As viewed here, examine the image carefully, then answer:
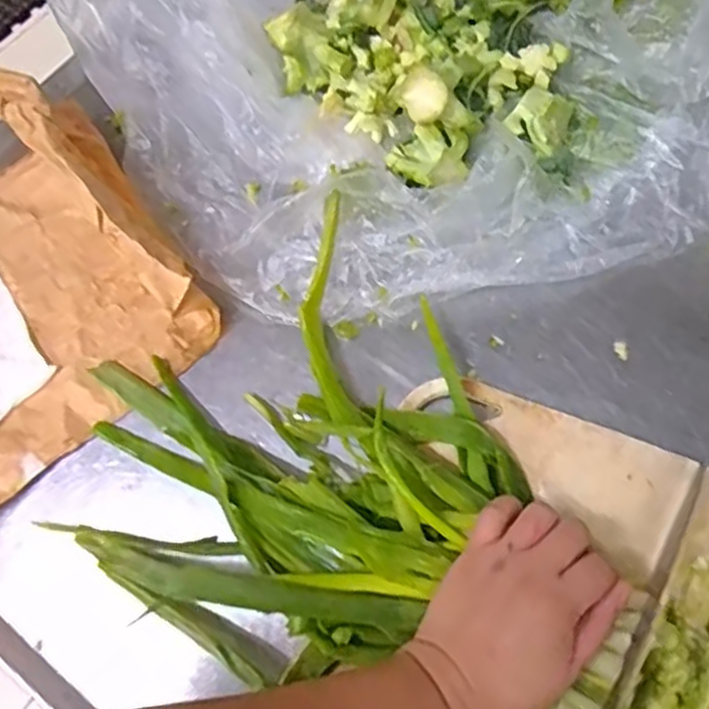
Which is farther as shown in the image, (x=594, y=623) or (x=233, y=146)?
(x=233, y=146)

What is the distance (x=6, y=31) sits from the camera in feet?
6.06

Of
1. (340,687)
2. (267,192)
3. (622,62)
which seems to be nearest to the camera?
(340,687)

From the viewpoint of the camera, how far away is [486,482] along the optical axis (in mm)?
451

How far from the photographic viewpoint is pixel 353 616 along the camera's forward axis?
0.42 metres

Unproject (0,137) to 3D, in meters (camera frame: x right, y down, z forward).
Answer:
(-0.304, -0.194, 0.629)

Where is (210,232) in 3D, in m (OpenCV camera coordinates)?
(-0.110, -0.098, 0.548)

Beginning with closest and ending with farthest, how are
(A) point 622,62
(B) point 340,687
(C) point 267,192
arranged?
1. (B) point 340,687
2. (A) point 622,62
3. (C) point 267,192

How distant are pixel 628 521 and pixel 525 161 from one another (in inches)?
10.10

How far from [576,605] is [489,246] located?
0.24m

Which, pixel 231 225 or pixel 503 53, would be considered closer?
pixel 503 53

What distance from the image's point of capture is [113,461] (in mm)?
517

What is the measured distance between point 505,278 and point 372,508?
182mm

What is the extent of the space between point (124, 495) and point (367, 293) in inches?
8.45

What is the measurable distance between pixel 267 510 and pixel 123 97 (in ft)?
1.17

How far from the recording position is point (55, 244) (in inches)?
23.61

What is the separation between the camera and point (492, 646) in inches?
14.57

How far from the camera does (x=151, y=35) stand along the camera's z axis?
0.54 meters

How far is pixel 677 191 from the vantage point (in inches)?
19.11

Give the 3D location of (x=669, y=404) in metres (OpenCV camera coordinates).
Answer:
(0.222, 0.036, 0.455)

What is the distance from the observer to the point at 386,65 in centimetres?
54.8

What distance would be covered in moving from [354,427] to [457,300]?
0.14 meters

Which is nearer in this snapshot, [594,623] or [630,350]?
[594,623]
